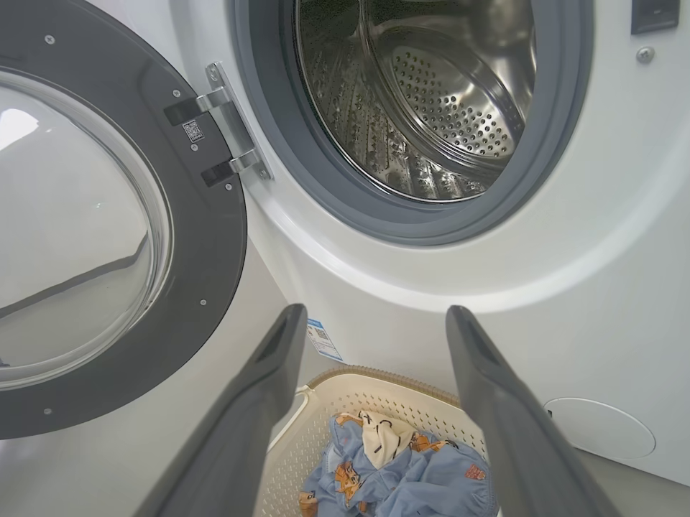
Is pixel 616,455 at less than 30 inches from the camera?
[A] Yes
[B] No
[A]
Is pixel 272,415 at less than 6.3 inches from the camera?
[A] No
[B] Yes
[B]
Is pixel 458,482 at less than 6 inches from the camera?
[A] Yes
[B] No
[B]
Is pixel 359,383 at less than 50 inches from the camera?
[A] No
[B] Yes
[B]
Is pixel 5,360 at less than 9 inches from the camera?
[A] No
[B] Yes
[A]
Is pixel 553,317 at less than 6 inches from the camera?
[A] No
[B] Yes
[A]
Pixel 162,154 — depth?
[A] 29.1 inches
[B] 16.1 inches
[B]
